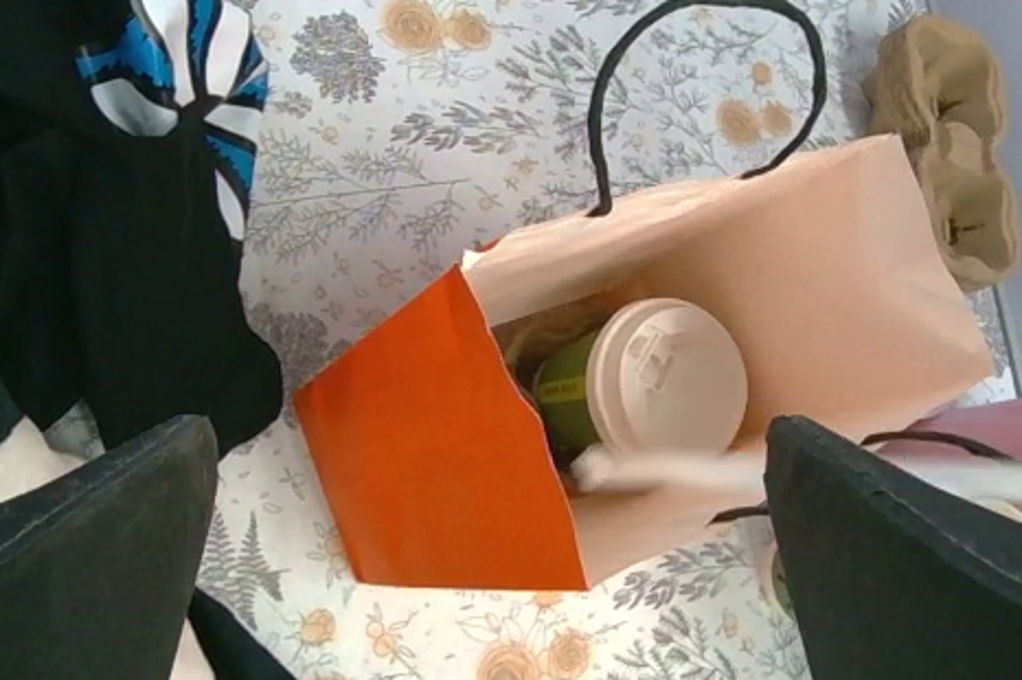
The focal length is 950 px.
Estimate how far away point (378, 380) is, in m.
0.398
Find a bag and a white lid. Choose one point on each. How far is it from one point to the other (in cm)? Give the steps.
Bag: pixel (792, 248), depth ≈ 44.6 cm
White lid: pixel (670, 387), depth ≈ 46.9 cm
Difference across the image ≈ 8.6 cm
Depth difference = 46.9 − 44.6 = 2.3 cm
Distance = √(difference across the image² + depth difference²) = √(8.6² + 2.3²) = 8.9 cm
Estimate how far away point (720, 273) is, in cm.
49.9
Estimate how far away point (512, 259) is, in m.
0.316
